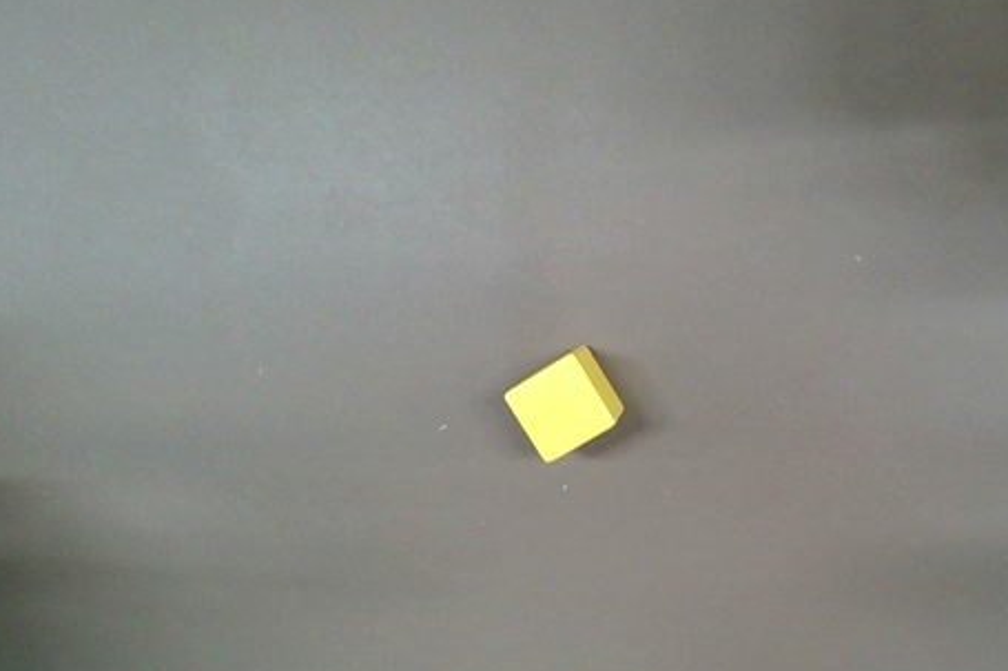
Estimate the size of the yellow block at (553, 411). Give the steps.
Actual size ~ 5.4 cm
Edge pixels: (525, 429), (605, 381)
Size in pixels = sqrt((605 - 525)**2 + (429 - 381)**2) = 93 px
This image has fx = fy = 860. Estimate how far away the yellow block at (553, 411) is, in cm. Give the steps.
Depth = focal length * actual size / size in pixels = 860 * 5.4 / 93 = 49.9 cm
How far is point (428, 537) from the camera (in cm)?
57.7
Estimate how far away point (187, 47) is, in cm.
53.7
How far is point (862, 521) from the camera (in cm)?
53.6
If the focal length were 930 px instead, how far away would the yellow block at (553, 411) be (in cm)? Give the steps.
Depth = focal length * actual size / size in pixels = 930 * 5.4 / 93 = 54.0 cm
